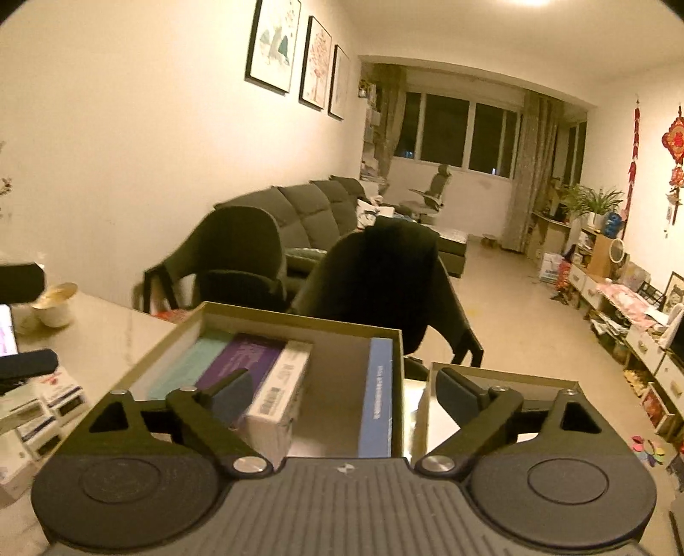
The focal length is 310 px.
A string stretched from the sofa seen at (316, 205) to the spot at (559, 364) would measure 1.950 meters.
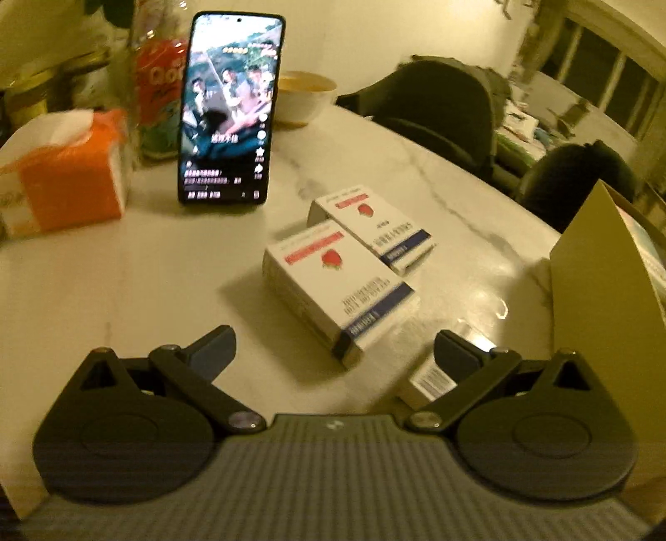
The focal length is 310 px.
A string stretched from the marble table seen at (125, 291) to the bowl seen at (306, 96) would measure 0.291 meters.
